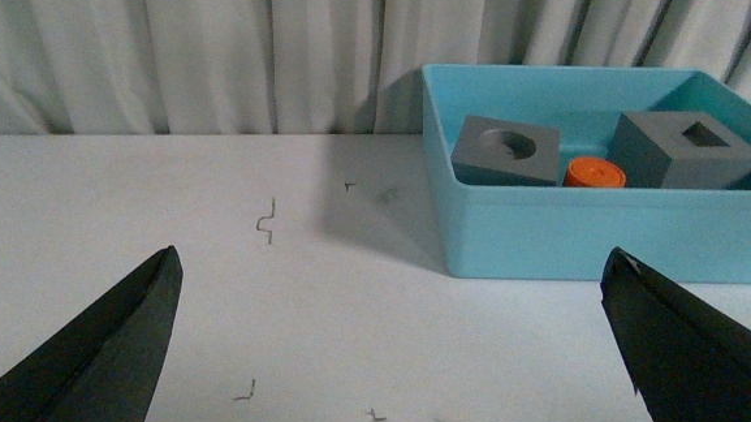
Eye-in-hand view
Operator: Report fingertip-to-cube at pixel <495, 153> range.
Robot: The separation between the fingertips and the cube at pixel <495, 153> measures 392 mm.
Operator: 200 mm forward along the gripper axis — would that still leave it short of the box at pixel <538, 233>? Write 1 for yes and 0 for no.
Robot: 1
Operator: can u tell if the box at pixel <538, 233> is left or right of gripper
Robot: To line up with the box at pixel <538, 233>, the gripper must shift right.
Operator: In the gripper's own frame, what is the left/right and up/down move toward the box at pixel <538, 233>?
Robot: To line the gripper up with the box at pixel <538, 233> in its own frame, it should move 153 mm to the right and 197 mm down.
